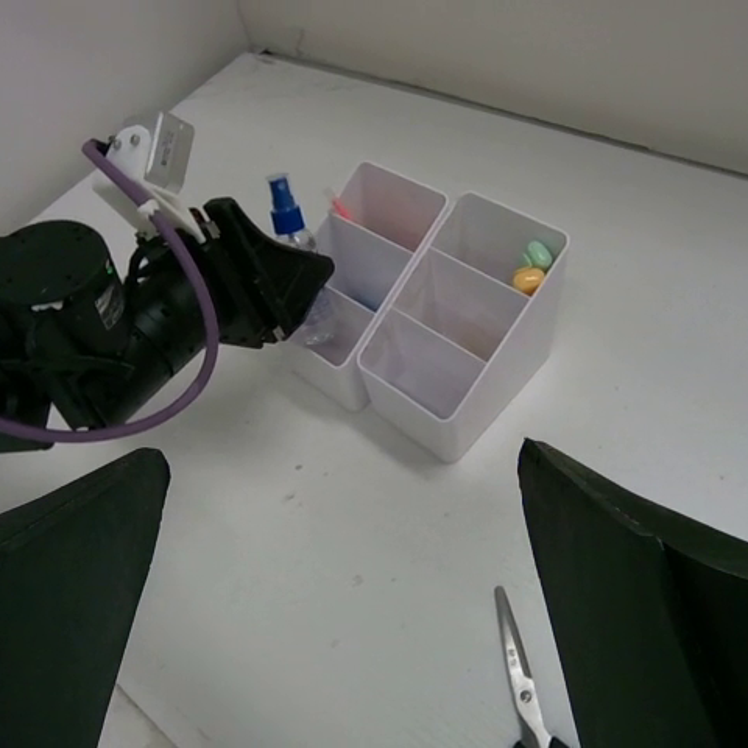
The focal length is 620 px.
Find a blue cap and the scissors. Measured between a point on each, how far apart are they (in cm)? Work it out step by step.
Blue cap: at (289, 222), depth ~ 44.2 cm
Scissors: at (524, 692), depth ~ 39.1 cm
Difference in the image plane ~ 35.0 cm
Depth difference = 44.2 - 39.1 = 5.1 cm
Distance = sqrt(difference in the image plane**2 + depth difference**2) = sqrt(35.0**2 + 5.1**2) = 35.4 cm
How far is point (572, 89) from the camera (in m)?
0.671
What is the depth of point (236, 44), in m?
0.947
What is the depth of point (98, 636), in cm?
11.1
